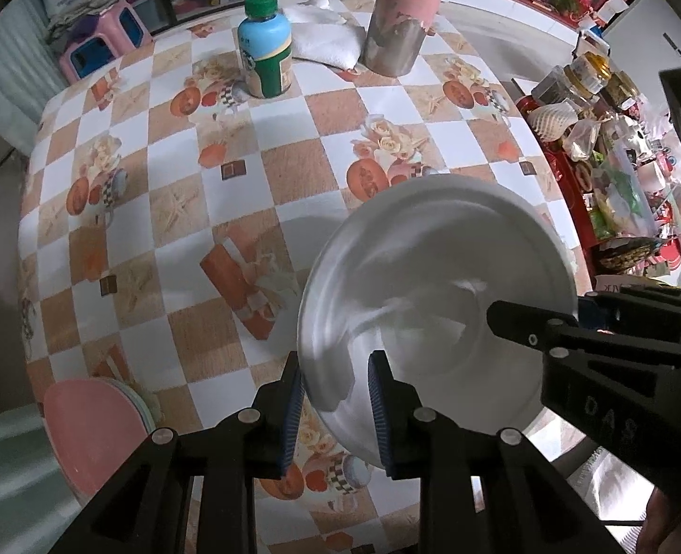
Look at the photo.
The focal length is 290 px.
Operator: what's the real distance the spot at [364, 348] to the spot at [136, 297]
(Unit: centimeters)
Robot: 22.1 cm
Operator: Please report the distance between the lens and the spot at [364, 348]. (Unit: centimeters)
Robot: 14.0 cm
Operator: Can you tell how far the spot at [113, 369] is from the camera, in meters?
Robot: 0.208 m
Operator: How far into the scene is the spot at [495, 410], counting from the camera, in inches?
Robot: 4.9 in
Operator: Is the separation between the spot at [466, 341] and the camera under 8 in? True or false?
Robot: true
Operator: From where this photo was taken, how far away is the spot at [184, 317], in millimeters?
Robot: 228 mm
